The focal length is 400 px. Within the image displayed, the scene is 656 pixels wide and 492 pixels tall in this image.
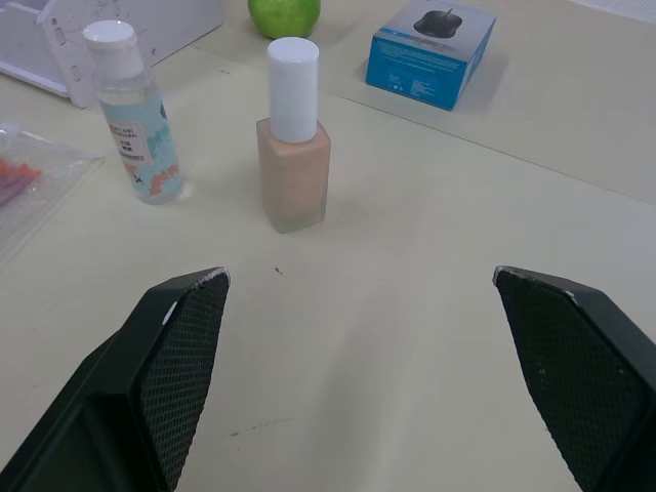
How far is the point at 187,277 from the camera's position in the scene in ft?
0.288

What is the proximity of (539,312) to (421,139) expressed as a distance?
0.264 meters

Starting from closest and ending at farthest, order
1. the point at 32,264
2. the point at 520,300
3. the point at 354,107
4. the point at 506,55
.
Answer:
1. the point at 520,300
2. the point at 32,264
3. the point at 354,107
4. the point at 506,55

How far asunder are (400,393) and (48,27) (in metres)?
0.313

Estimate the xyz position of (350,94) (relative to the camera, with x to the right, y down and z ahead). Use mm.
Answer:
(19, -132, 357)

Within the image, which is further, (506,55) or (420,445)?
(506,55)

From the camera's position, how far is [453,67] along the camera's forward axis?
0.320 meters

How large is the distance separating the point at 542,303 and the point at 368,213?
18.7 cm

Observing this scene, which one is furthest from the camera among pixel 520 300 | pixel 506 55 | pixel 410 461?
pixel 506 55

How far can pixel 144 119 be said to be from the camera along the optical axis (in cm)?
20.8

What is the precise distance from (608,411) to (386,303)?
0.526ft

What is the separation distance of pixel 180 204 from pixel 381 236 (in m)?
0.129

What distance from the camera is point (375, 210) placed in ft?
0.878

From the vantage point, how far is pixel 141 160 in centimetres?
22.3

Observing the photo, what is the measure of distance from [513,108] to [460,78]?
0.078 meters

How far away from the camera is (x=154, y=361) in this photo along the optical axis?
62mm

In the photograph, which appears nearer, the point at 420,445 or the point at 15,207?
the point at 420,445

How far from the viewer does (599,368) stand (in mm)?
65

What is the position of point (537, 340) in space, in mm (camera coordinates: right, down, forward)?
(44, 20, 84)

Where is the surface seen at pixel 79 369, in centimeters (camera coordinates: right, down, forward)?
(-3.9, 2.0, 6.3)

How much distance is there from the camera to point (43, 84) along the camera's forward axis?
0.982 ft

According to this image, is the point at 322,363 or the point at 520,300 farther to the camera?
the point at 322,363

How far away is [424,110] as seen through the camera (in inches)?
13.80
